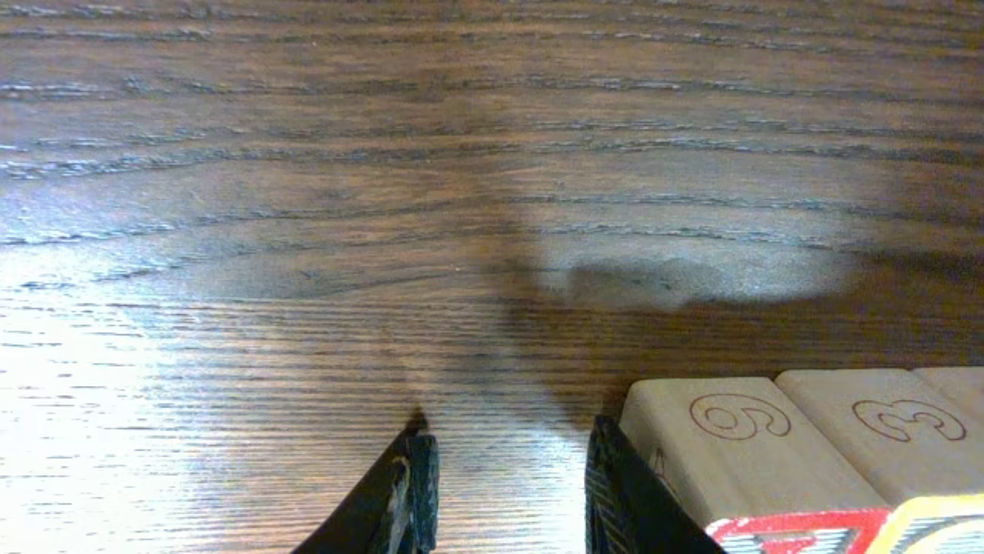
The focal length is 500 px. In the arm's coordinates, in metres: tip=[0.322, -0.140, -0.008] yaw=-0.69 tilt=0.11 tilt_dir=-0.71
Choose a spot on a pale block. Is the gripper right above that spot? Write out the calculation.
Pale block: pixel (958, 382)
Going straight down, the gripper lands at: (486, 439)
Error right in the picture ~ 0.096 m
Error up in the picture ~ 0.011 m
Picture right, in the arm's axes = (cos(yaw), sin(yaw)) = (cos(-0.69), sin(-0.69)) = (0.771, -0.637)
Picture up, in the arm's axes = (-sin(yaw), cos(yaw)) = (0.637, 0.771)
Move = error right * picture right + error up * picture up = 0.096 * (0.771, -0.637) + 0.011 * (0.637, 0.771) = (0.081, -0.053) m
New position = tip + move = (0.322, -0.140) + (0.081, -0.053) = (0.403, -0.193) m
Distance to move = sqrt(0.081**2 + (-0.053)**2) = 0.097 m
Lined up (within 0.02 m)? 0.097 >= 0.02, so no
